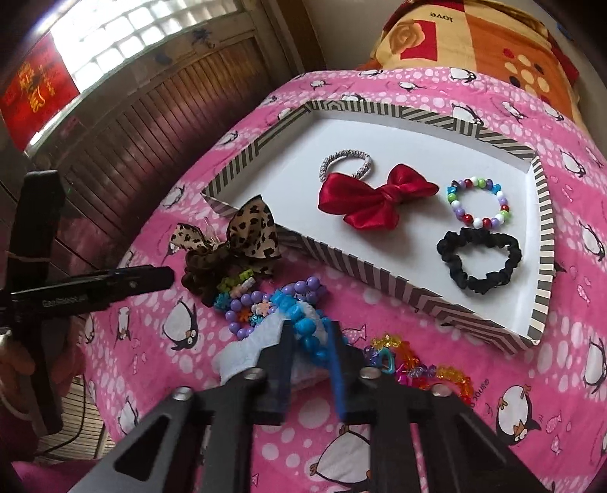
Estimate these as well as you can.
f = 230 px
Next, the distance between the soft white scrunchie seen at <247, 352> and the spot at pixel <403, 191>.
(A) 17.2cm (B) 31.4cm
Answer:
(A)
Checking: how far is the spot at pixel <440, 305> from the spot at pixel <215, 100>?
(A) 134.8cm (B) 286.2cm (C) 63.5cm (D) 607.6cm
Answer:
(C)
The soft white scrunchie seen at <247, 352> and the spot at pixel <365, 152>: which is further from the camera?
(A) the soft white scrunchie seen at <247, 352> (B) the spot at pixel <365, 152>
Answer:
(B)
quick q: the spot at pixel <503, 256> farther from cam than the spot at pixel <440, 305>?
(A) Yes (B) No
Answer:
(A)
Of the spot at pixel <403, 191> and the spot at pixel <424, 175>, which is a longer way from the camera?
(A) the spot at pixel <424, 175> (B) the spot at pixel <403, 191>
Answer:
(A)
